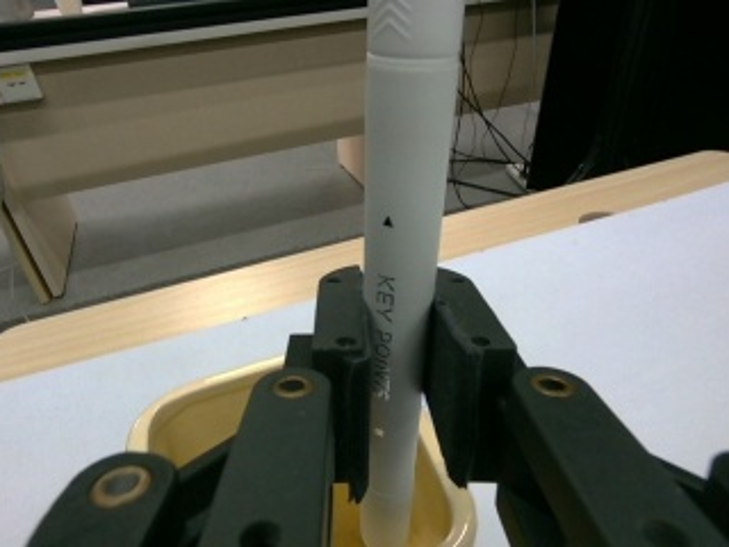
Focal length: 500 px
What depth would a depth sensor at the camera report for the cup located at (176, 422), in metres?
0.16m.

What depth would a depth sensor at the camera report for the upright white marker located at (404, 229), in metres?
0.08m.

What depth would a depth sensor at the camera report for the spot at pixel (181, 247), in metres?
1.79m.

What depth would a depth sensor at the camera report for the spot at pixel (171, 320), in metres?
0.40m.

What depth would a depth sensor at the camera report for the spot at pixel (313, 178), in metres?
2.22m.

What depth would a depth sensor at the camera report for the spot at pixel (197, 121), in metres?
1.45m.

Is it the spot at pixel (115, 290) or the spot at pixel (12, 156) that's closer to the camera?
The spot at pixel (12, 156).

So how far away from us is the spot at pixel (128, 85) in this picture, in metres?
1.33m.

